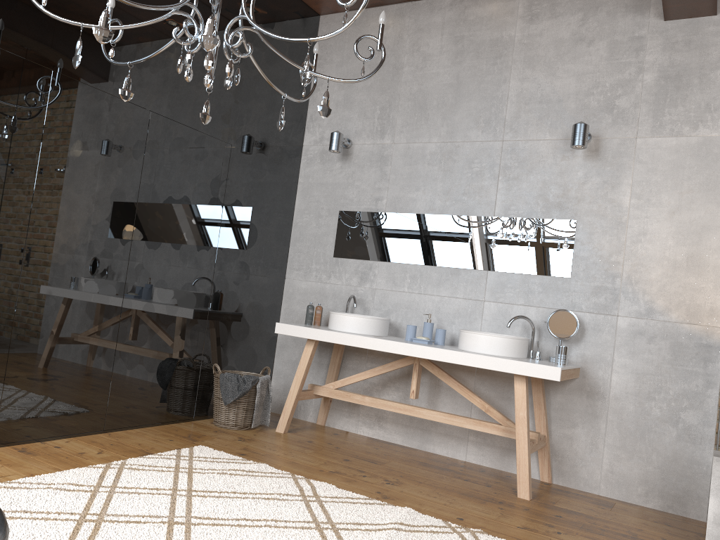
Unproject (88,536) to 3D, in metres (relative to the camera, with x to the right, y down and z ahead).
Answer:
(-0.99, 0.97, 2.28)

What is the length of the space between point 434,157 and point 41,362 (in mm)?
2920

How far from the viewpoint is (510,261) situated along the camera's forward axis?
4245mm

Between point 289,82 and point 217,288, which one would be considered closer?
point 217,288

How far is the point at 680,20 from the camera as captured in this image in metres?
3.88

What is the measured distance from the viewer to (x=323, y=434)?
4513 mm

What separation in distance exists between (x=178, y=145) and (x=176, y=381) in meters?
1.58

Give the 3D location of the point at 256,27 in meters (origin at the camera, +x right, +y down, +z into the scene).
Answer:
(-0.42, -0.99, 2.53)

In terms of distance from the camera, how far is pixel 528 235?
420 cm

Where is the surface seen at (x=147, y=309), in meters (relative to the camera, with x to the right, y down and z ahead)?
(-1.36, 0.25, 3.99)

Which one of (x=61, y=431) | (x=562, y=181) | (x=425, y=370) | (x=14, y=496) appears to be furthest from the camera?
(x=425, y=370)

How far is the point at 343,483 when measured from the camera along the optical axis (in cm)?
338

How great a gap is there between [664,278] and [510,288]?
3.10 ft

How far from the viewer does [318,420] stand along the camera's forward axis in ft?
15.9

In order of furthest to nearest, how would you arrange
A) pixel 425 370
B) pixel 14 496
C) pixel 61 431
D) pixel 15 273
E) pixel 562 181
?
1. pixel 425 370
2. pixel 562 181
3. pixel 61 431
4. pixel 15 273
5. pixel 14 496

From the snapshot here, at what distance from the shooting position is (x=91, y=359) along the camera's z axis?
3667 millimetres

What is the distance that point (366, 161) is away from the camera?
16.1 ft

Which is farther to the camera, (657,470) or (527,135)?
(527,135)

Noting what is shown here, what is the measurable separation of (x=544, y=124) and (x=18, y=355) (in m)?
3.51

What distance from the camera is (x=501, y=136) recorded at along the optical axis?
14.4ft

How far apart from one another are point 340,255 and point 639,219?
7.15ft

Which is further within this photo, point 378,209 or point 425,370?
point 378,209

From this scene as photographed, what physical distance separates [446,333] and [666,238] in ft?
5.07
